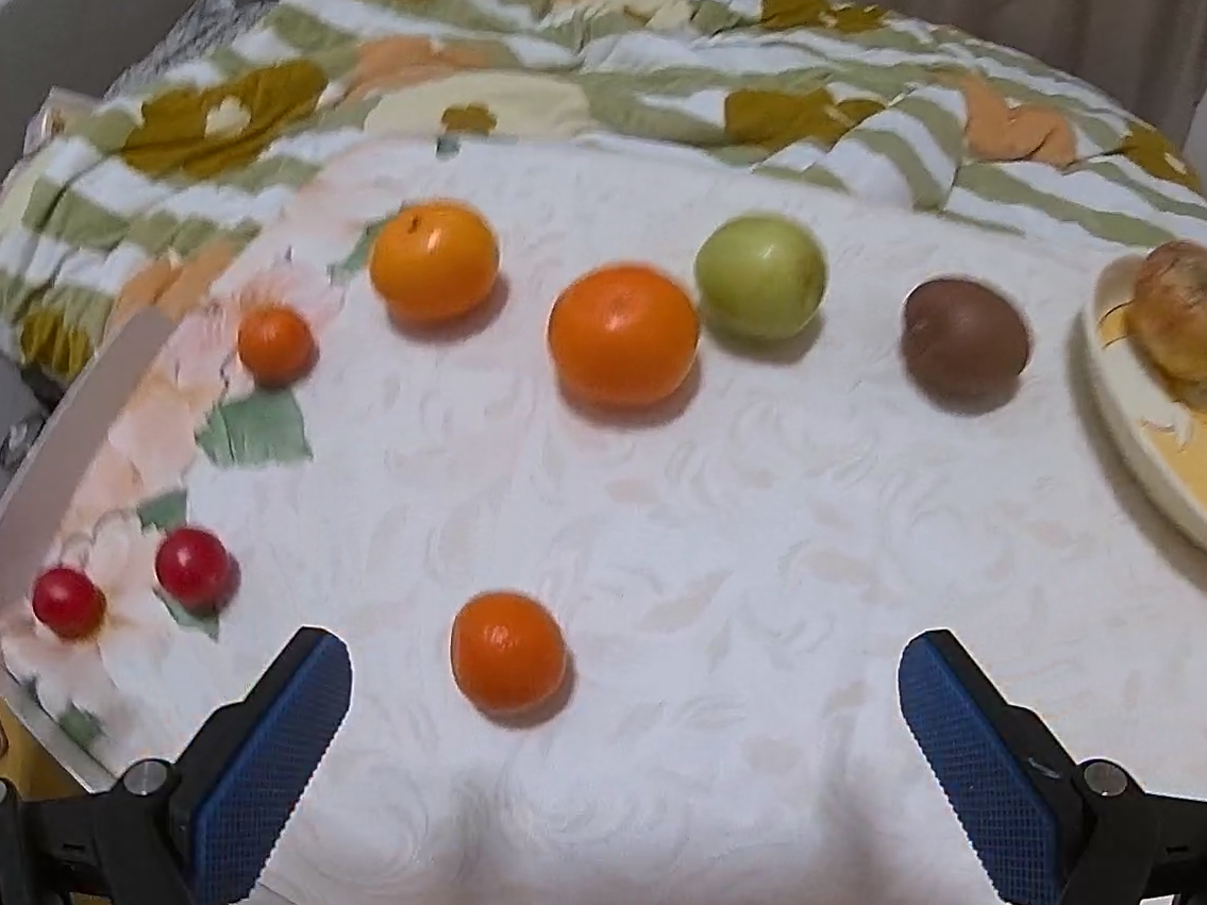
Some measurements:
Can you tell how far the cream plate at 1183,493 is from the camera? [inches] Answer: about 7.4 inches
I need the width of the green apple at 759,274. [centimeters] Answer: about 5.4 centimeters
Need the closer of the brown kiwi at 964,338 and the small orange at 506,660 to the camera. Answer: the small orange
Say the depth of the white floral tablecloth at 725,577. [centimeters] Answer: about 21.9 centimeters
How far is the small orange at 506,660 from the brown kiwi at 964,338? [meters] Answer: about 0.207 meters
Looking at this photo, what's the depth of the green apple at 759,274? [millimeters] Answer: about 243 millimeters
